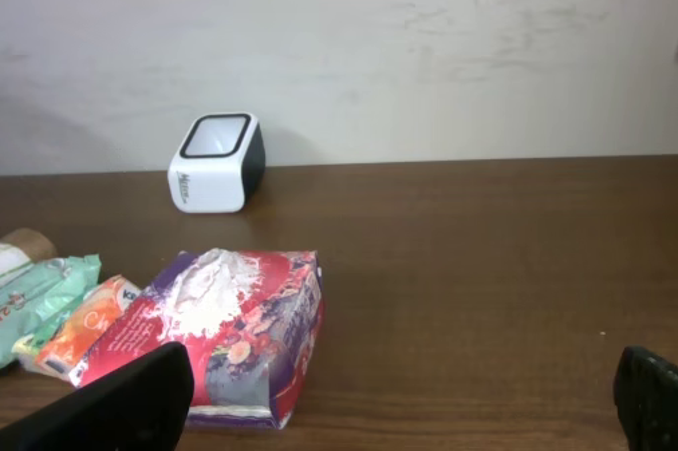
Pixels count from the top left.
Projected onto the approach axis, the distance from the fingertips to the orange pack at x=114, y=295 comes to 18.7 cm.
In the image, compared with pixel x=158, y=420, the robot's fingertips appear higher.
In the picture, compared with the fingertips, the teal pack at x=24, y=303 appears higher.
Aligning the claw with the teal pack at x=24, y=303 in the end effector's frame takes 29.2 cm to the left and 13.4 cm down.
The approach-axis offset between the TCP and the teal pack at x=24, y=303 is 19.8 cm.
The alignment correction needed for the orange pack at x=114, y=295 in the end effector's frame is 21.0 cm to the left and 11.7 cm down.
